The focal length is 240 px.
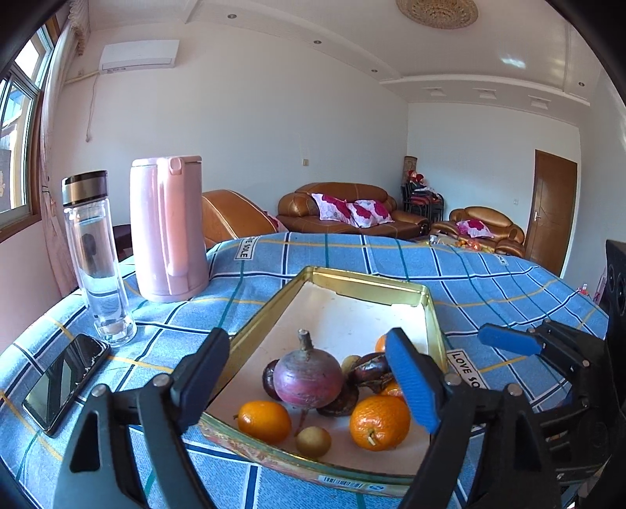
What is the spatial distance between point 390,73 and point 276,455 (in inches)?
170.10

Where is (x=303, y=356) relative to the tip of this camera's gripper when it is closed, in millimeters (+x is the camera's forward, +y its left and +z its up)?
(31, 2, -27)

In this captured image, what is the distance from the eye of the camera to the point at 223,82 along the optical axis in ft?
5.956

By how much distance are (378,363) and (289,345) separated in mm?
125

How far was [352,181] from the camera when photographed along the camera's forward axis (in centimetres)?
336.1

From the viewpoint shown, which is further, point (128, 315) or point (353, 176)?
point (353, 176)

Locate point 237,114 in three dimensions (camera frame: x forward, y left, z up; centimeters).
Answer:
(206.8, 71.9, 161.0)

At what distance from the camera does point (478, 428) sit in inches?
5.58

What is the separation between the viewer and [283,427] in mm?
143

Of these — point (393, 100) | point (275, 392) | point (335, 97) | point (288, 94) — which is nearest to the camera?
point (275, 392)

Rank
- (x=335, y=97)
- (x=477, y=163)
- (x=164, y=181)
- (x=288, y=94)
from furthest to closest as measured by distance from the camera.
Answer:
1. (x=477, y=163)
2. (x=335, y=97)
3. (x=288, y=94)
4. (x=164, y=181)

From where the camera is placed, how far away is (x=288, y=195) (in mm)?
2695

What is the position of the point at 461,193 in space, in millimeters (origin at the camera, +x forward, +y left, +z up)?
(3411, -2714, 1302)

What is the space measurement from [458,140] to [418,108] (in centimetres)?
106.2

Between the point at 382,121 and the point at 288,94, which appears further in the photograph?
the point at 382,121

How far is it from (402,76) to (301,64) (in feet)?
5.757

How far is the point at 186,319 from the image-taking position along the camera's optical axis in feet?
0.961

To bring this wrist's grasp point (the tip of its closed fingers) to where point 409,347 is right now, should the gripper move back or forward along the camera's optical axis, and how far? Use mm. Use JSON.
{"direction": "back", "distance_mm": 38}

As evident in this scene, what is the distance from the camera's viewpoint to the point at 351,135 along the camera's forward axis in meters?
3.084

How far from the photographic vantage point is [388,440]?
0.124 m

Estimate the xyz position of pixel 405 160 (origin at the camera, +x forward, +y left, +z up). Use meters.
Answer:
(4.065, -1.937, 2.105)

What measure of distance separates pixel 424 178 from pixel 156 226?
466.0cm

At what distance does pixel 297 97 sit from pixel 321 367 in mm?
3095

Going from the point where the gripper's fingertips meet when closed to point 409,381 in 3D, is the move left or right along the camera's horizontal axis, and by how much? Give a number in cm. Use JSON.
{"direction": "right", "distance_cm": 4.1}

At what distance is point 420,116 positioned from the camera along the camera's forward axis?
11.713ft

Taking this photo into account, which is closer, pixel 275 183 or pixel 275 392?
pixel 275 392

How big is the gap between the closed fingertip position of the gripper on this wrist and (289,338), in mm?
153
